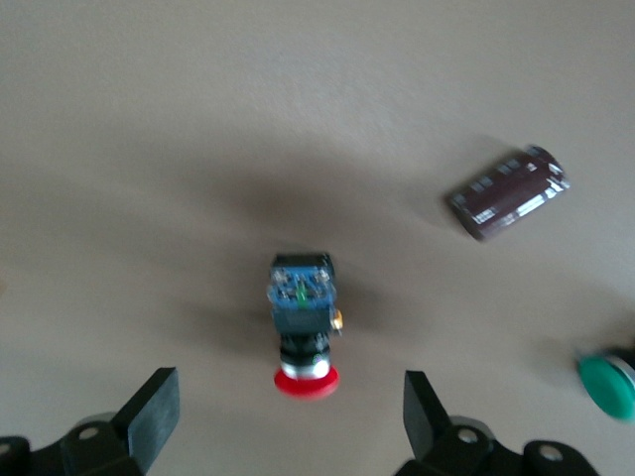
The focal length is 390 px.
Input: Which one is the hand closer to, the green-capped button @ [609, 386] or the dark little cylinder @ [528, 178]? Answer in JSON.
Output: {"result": "dark little cylinder"}
